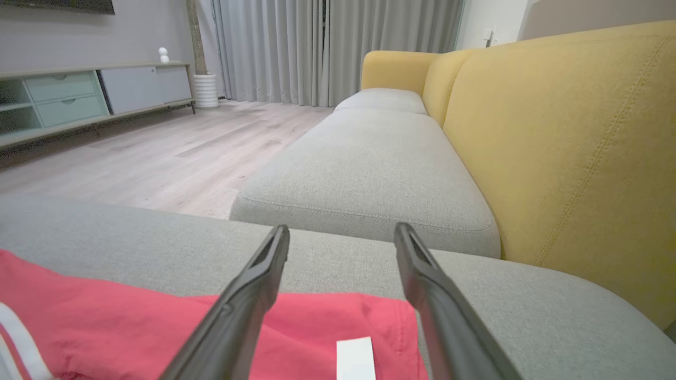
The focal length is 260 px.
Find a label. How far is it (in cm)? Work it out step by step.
Position in the image: (355, 359)
Edges: (337, 358), (373, 358)
Size in pixels = 373 - 337 = 36 px
Real size: about 2.5 cm
Depth = focal length * real size / size in pixels = 260 * 2.5 / 36 = 18.1 cm
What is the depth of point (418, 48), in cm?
296.2
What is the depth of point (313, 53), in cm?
319.1
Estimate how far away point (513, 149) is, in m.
0.533
